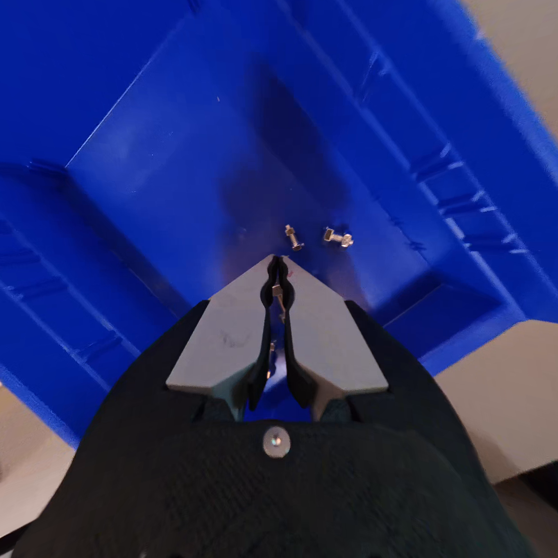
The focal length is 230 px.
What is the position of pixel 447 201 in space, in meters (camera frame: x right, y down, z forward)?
(0.082, -0.038, 0.113)

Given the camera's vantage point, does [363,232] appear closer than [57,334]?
No

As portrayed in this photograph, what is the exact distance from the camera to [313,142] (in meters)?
0.165

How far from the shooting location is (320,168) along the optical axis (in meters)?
0.168

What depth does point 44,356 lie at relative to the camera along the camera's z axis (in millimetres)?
119

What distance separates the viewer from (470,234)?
0.117 metres

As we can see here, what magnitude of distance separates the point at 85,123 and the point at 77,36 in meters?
0.053

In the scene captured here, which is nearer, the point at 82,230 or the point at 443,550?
the point at 443,550

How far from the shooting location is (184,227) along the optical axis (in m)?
0.183

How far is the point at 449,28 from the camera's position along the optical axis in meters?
0.068

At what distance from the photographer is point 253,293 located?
99 mm

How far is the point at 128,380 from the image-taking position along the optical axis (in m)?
0.066

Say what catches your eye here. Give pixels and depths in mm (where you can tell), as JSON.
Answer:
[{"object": "blue plastic bin", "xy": [181, 151], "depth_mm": 173}, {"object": "small silver bolt", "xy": [277, 291]}]

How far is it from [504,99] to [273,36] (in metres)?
0.127

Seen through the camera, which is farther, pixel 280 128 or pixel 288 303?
pixel 280 128

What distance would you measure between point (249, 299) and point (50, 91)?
17.9cm

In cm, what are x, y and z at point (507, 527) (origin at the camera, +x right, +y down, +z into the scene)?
(4.1, 4.5, 4.2)
